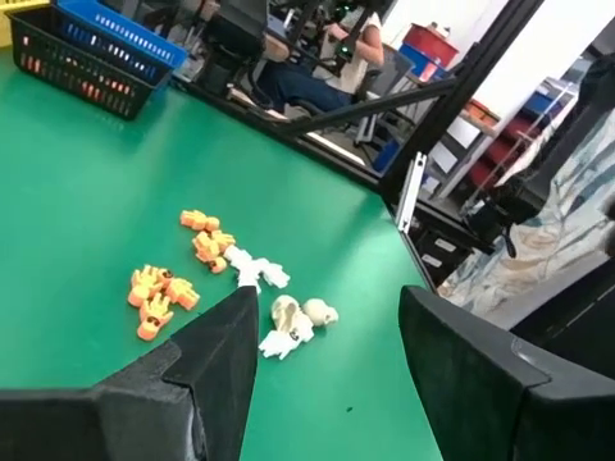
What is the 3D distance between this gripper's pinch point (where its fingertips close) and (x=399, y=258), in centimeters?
51.8

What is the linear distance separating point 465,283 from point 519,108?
2.508 m

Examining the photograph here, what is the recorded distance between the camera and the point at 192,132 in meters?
0.557

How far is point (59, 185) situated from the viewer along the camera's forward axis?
329mm

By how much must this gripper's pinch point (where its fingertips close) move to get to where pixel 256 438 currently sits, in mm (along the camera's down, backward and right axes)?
(106, -137, -37)

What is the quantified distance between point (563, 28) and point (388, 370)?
15.510ft

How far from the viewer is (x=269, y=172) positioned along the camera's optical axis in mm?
594

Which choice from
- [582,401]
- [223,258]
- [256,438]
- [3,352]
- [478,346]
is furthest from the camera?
[223,258]

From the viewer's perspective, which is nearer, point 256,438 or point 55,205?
point 256,438

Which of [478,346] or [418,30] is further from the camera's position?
[418,30]

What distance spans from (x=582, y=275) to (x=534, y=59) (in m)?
2.841

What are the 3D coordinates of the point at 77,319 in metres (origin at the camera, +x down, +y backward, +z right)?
(0.054, -0.243, -0.140)

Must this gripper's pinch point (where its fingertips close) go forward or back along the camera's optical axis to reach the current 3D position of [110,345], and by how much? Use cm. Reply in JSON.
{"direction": "forward", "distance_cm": 13.2}

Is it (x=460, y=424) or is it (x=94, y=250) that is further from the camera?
(x=94, y=250)

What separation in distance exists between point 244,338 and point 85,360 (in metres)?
0.186

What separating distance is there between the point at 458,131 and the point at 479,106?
0.328 meters

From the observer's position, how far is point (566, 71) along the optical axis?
13.994 ft

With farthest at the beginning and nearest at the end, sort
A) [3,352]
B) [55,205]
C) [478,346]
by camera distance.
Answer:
[55,205], [3,352], [478,346]

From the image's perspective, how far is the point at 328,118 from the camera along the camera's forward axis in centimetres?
74.2

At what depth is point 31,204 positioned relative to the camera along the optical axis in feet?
0.970

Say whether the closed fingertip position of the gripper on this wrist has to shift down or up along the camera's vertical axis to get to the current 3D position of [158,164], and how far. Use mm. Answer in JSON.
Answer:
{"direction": "up", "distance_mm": 92}

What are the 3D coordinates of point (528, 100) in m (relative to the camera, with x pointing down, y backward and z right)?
(-1.299, -4.203, 2.201)

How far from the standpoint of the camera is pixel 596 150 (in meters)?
2.189

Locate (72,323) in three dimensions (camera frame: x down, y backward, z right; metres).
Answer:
(0.055, -0.239, -0.140)

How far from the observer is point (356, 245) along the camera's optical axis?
0.558m

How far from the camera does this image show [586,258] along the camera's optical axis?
6.221 ft

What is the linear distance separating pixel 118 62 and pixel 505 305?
2.166m
